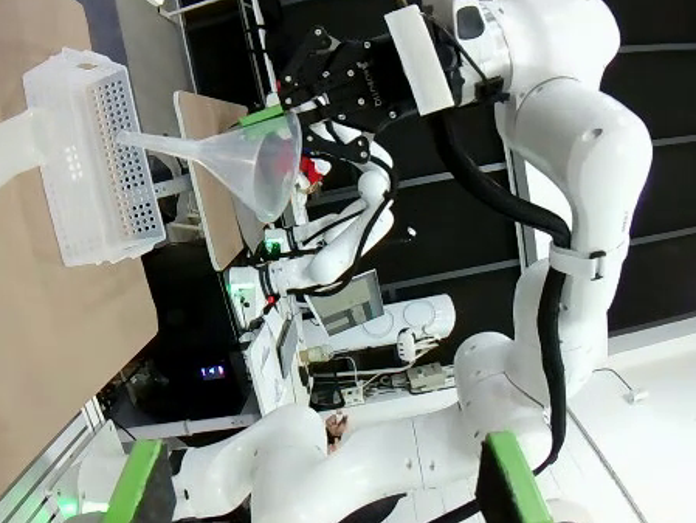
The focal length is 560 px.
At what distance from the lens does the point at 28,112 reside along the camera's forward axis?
0.372 metres

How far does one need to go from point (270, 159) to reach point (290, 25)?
4.794 meters

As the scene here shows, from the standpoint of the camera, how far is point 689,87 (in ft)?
13.878

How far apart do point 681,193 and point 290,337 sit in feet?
12.979

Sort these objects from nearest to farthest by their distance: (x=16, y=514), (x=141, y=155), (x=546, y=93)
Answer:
(x=546, y=93)
(x=16, y=514)
(x=141, y=155)

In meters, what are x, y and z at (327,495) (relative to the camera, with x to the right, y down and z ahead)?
(-0.025, 0.311, 0.701)

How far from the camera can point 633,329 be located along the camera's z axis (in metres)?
4.795

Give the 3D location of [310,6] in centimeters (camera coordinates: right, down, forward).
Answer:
(-32.0, -230.6, 472.1)

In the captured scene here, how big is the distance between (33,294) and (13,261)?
4.8cm

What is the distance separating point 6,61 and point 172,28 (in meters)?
4.223

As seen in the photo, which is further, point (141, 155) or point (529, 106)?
point (141, 155)

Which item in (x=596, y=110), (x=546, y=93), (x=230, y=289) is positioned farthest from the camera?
(x=230, y=289)

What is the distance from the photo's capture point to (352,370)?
4.734m

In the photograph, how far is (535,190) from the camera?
430.6 cm

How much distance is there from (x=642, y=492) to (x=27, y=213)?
3.561 meters

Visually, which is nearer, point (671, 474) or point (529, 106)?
point (529, 106)

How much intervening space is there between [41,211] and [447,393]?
434.1 cm

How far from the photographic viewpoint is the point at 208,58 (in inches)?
182.21

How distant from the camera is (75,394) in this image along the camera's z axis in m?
0.624

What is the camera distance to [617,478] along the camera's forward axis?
3062 mm

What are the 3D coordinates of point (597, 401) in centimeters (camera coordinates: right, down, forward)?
(200.2, 108.7, 407.9)

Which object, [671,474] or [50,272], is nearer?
[50,272]

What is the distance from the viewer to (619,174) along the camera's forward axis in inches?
16.25
